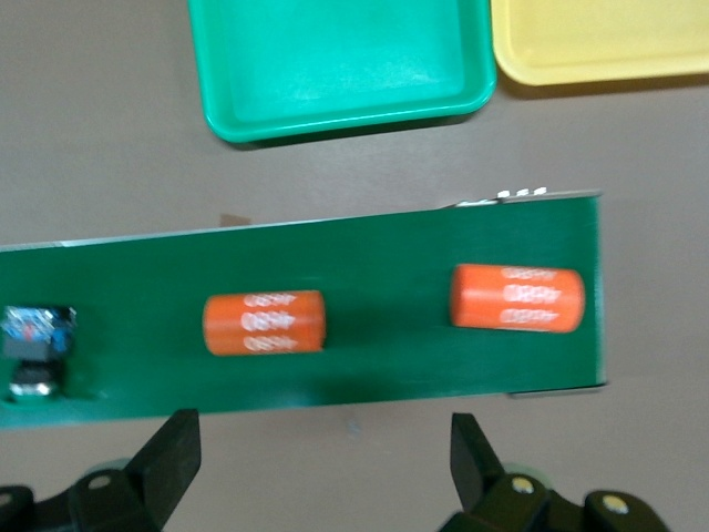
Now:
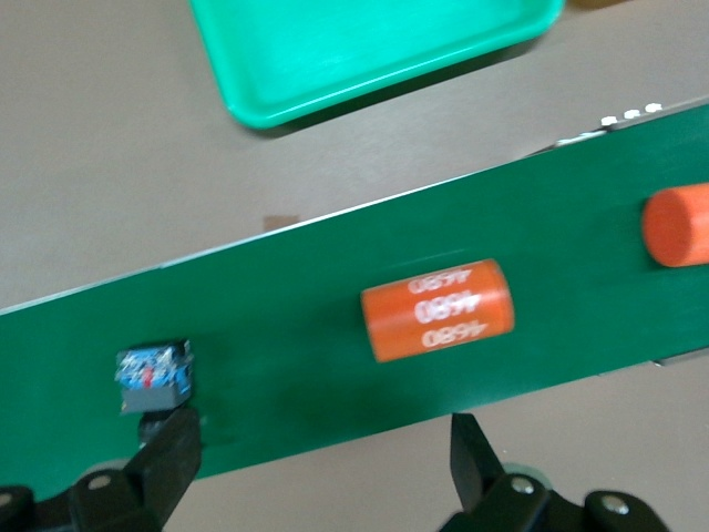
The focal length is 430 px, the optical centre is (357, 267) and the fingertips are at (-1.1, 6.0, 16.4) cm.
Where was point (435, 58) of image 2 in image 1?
[385, 113]
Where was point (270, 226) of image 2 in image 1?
[225, 222]
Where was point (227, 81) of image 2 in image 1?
[208, 98]
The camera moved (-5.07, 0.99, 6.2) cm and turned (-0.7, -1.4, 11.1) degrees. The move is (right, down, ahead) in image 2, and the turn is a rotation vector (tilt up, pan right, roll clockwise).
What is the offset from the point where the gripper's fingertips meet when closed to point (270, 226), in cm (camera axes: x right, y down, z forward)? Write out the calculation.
In image 1: (225, 222)
Lens distortion: small
Without the rotation = (225, 222) rotated by (0.7, 1.4, -11.1) degrees = (230, 242)
Disparity in x = 230 − 270 = -40 px
Pixels from centre = 230 − 357 = -127 px
Depth = (focal length × move right − pixels from centre × move ahead) / disparity = (430 × (-5.07) − (-127) × 6.2) / (-40) = (-2180.1 − (-787.4)) / (-40) = -1392.7 / (-40) = 34.8 cm
Right of the camera = (x − centre x) × depth / focal length = (270 − 357) × 34.8 / 430 = -7.0 cm
Down from the camera = (y − centre y) × depth / focal length = (226 − 267) × 34.8 / 430 = -3.3 cm
From the fingertips = (right, down, depth) − fingertips = (-7.0, -3.3, 34.8) − (-1.1, 6.0, 16.4) = (-5.9, -9.3, 18.4) cm
Would the fingertips close on that exact spot? no
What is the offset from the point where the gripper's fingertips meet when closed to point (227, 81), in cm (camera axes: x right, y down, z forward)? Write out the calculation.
In image 1: (208, 98)
Lens distortion: small
Without the rotation = (208, 98) rotated by (0.7, 1.4, -11.1) degrees = (189, 124)
Disparity in y = 124 − 81 = 43 px
Pixels from centre = 124 − 267 = -143 px
Depth = (focal length × move down − pixels from centre × move ahead) / disparity = (430 × 0.99 − (-143) × 6.2) / 43 = (425.7 − (-886.6)) / 43 = 1312.3 / 43 = 30.5 cm
Right of the camera = (x − centre x) × depth / focal length = (227 − 357) × 30.5 / 430 = -9.2 cm
Down from the camera = (y − centre y) × depth / focal length = (81 − 267) × 30.5 / 430 = -13.2 cm
From the fingertips = (right, down, depth) − fingertips = (-9.2, -13.2, 30.5) − (-1.1, 6.0, 16.4) = (-8.1, -19.2, 14.1) cm
Would the fingertips close on that exact spot? no
